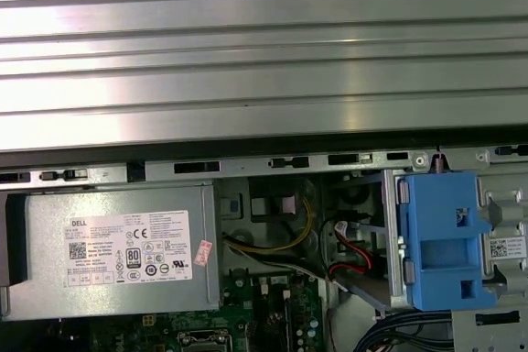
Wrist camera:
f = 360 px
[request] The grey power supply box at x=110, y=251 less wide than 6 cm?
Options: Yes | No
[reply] No
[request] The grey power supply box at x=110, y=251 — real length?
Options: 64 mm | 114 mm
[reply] 114 mm
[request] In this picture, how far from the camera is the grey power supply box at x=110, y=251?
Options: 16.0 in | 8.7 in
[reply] 8.7 in
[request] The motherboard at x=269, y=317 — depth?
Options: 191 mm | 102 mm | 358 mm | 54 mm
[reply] 358 mm
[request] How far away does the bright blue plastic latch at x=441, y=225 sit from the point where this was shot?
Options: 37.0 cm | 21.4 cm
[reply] 21.4 cm
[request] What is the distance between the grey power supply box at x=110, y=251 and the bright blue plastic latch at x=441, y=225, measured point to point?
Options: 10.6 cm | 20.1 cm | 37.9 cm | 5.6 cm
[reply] 20.1 cm
